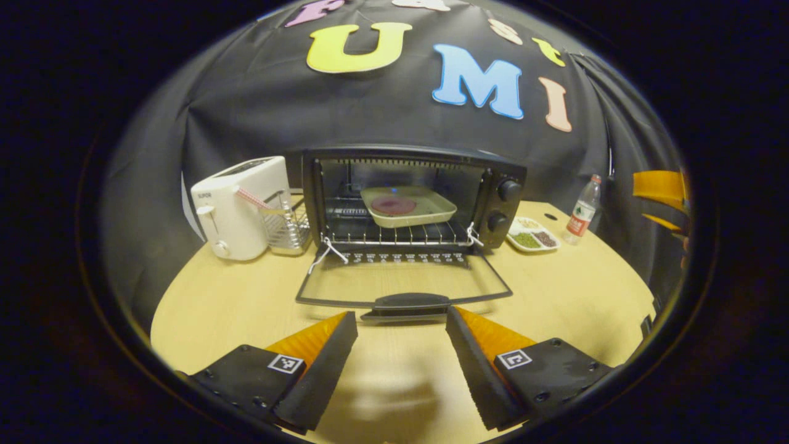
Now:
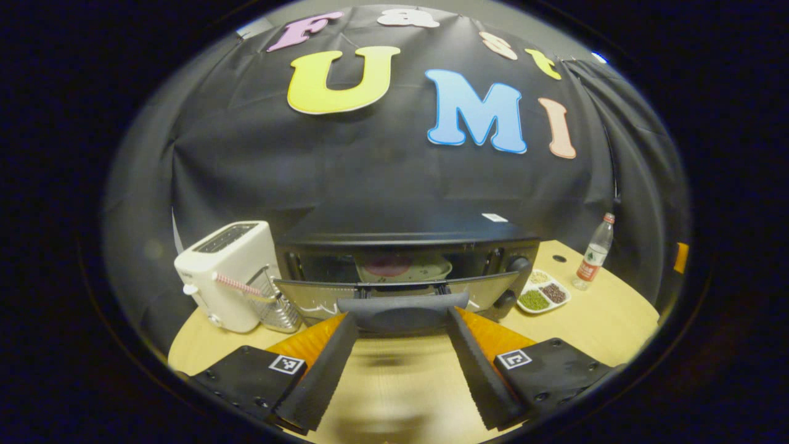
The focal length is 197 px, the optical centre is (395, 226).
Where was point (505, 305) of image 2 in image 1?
[497, 229]
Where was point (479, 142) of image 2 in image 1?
[479, 104]
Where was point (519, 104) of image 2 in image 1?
[519, 79]
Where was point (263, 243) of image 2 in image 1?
[279, 172]
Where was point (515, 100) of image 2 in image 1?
[515, 75]
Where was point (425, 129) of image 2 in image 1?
[430, 90]
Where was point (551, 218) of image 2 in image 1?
[545, 183]
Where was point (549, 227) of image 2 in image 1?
[542, 190]
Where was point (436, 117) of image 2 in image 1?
[440, 81]
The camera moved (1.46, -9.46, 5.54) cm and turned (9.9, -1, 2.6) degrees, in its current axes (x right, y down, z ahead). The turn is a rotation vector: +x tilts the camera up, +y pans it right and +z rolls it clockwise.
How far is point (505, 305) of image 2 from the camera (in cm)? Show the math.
Match in image 1: (497, 229)
Lens distortion: too large to triangulate
Depth: about 25.4 cm
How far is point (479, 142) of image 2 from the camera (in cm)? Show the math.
Match in image 1: (479, 104)
Lens distortion: too large to triangulate
Depth: about 52.6 cm
